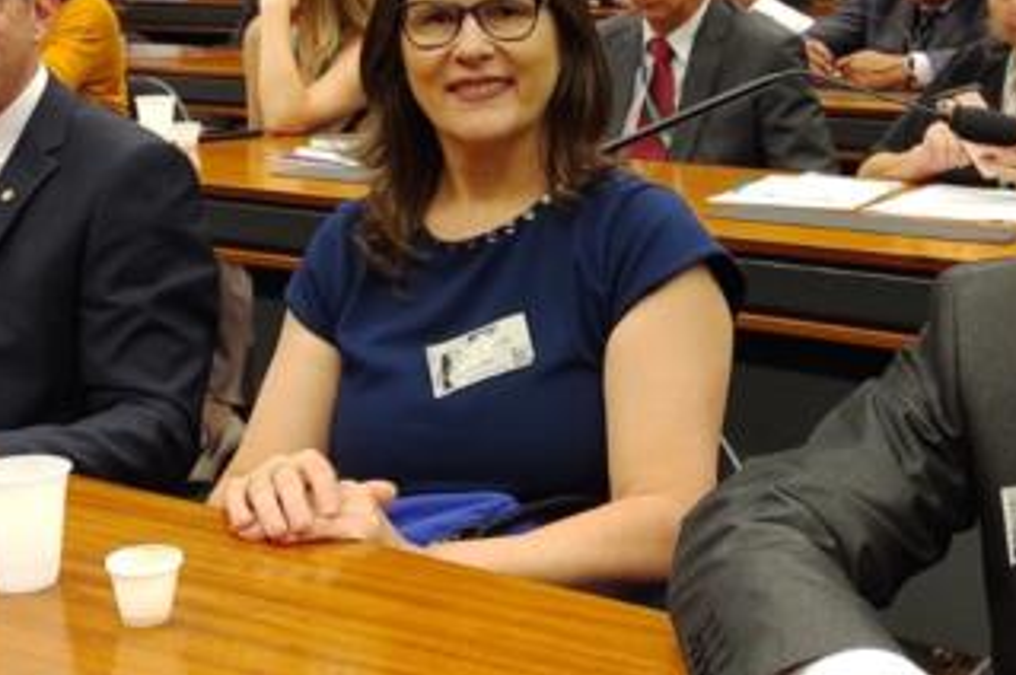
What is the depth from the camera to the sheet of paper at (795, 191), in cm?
350.2
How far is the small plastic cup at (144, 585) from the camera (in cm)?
143.6
